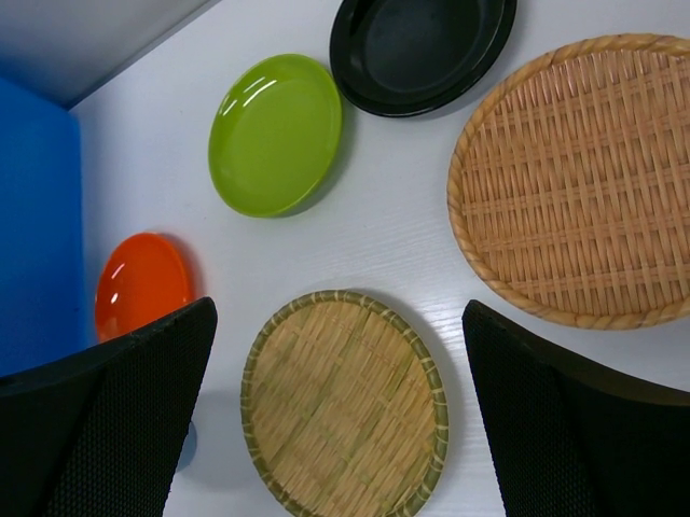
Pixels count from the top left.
In the image, does the tan woven plate at (346, 415) appear up or down from the green plate at (274, 140)?

down

To bring the orange plate at (145, 284) to the tan woven plate at (346, 415), should the robot move it toward the left or the right side of the image?

right

Toward the green plate at (274, 140), does the orange plate at (145, 284) need to move up or down in the image?

up

When the orange plate at (145, 284) is moved to the green plate at (274, 140), does it go right or left in the photo?

right

